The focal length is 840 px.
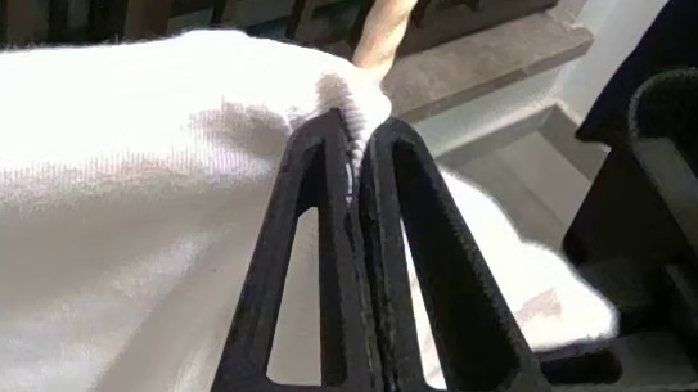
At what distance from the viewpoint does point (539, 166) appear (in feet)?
5.417

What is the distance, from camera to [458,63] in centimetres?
132.2

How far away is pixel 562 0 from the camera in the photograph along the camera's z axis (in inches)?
58.61

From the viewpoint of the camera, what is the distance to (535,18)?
1.468 m

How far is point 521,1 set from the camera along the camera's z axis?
1413 mm

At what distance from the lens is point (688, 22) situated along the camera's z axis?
712 mm

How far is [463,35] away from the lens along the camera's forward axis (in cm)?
135.3

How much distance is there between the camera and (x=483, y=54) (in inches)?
53.40
